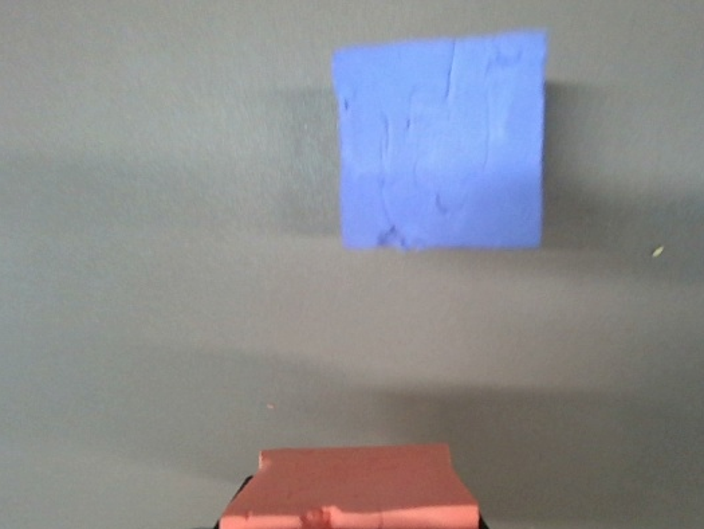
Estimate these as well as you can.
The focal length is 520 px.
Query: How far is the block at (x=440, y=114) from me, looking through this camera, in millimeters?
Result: Roughly 151 mm.
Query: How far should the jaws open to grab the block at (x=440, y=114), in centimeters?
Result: The block at (x=440, y=114): about 5.9 cm.
